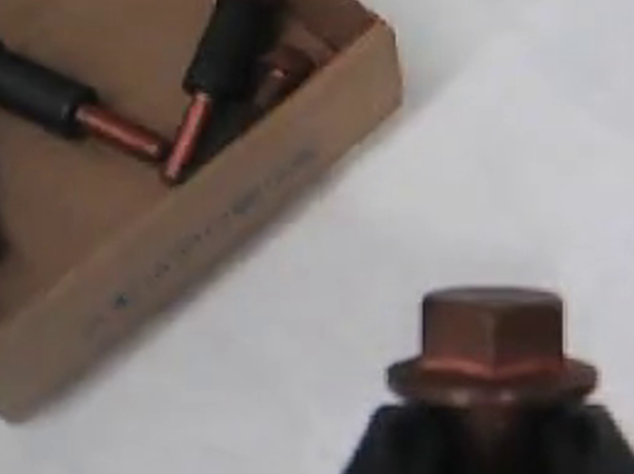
camera-to-bolt at (490, 347) distance ... 0.109 meters.
lens-to-cardboard box at (180, 212) distance ... 0.318 meters.
estimated depth of point (296, 116) ... 0.320 meters.
distance the bolt at (490, 347) to point (271, 325) ... 0.243 meters.
depth reading for point (414, 330) ... 0.345 meters.
lens-to-point (133, 163) distance ... 0.368 meters.
point (47, 74) distance from lens ... 0.365 meters.
